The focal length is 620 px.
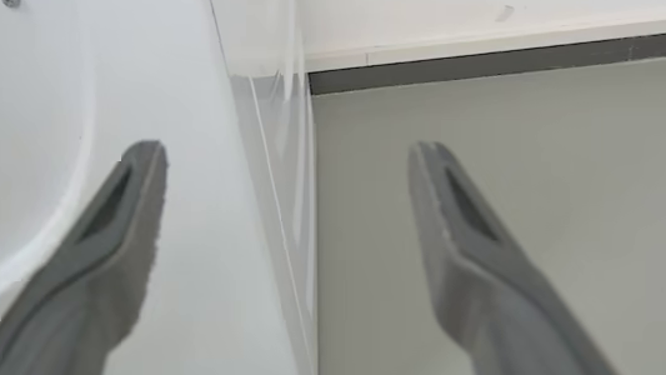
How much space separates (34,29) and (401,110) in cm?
70.6

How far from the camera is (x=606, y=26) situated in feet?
3.037

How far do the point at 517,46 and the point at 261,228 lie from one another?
0.696 metres

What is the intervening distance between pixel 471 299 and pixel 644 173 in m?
0.803

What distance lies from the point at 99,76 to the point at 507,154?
2.178 feet

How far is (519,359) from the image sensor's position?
79 mm

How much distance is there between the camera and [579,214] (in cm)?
76.5

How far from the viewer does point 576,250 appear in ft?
2.392

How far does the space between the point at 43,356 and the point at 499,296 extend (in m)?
0.057

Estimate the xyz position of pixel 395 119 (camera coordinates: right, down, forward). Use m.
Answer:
(0.092, -0.105, 0.941)

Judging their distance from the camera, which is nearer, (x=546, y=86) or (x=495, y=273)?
(x=495, y=273)

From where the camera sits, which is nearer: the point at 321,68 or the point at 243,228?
the point at 243,228

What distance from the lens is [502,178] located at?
32.37 inches

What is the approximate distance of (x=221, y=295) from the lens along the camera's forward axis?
41.3 centimetres

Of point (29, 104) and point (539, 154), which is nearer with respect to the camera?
point (29, 104)

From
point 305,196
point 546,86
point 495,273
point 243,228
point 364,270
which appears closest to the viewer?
point 495,273

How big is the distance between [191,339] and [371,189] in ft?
1.405

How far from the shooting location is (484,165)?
0.844 meters

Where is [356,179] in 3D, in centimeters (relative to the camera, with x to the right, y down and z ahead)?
(3.0, -1.3, 85.1)

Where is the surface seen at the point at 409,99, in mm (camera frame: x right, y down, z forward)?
(117, -141, 977)

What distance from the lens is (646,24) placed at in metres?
0.923

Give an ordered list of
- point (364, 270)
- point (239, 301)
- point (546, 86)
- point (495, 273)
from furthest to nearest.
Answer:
point (546, 86) > point (364, 270) > point (239, 301) > point (495, 273)

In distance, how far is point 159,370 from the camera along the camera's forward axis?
473mm
